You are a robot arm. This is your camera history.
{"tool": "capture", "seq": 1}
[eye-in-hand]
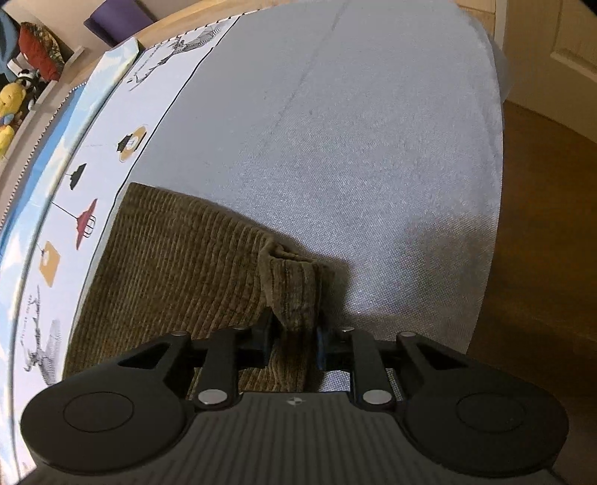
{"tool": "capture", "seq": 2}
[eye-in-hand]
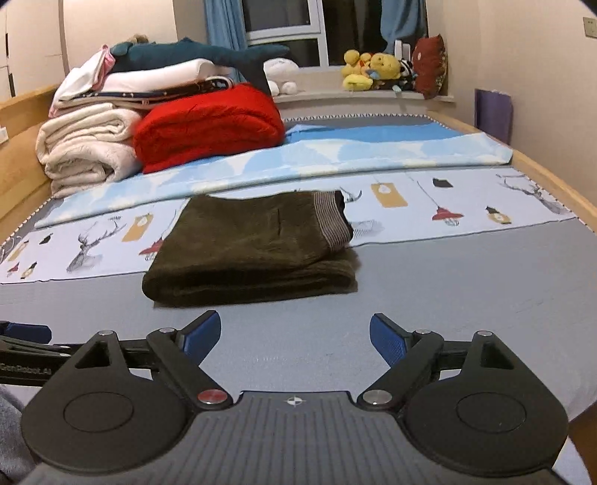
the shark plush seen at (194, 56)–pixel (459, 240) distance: 1.18 meters
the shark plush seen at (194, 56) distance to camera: 0.92 meters
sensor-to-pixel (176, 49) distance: 0.90 meters
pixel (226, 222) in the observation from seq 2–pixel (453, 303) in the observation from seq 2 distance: 0.40 meters
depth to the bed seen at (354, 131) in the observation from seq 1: 0.20 meters
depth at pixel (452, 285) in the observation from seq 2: 0.37 meters
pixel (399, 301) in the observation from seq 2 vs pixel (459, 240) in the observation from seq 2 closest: Pixel (399, 301) in the observation from seq 2
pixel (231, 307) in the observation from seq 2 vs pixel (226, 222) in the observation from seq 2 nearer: Pixel (231, 307) in the observation from seq 2
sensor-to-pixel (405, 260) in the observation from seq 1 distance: 0.16 meters
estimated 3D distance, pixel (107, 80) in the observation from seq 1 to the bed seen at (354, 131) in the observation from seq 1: 0.71 meters
